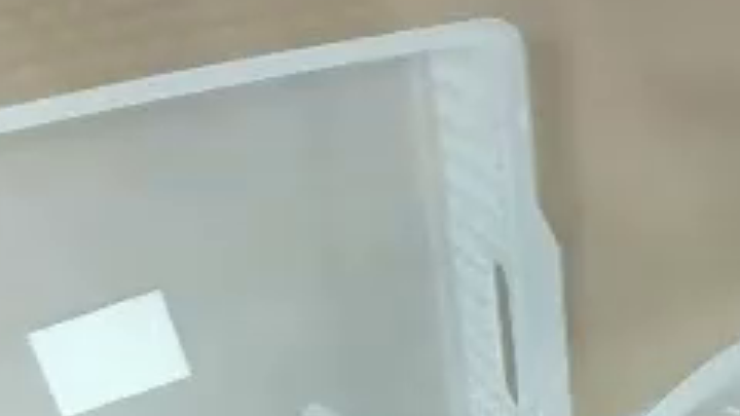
Before I do anything, I need to know how wide the white label at (112, 352) is. -> 3.3 centimetres
distance camera the white label at (112, 352) -> 39.0 centimetres
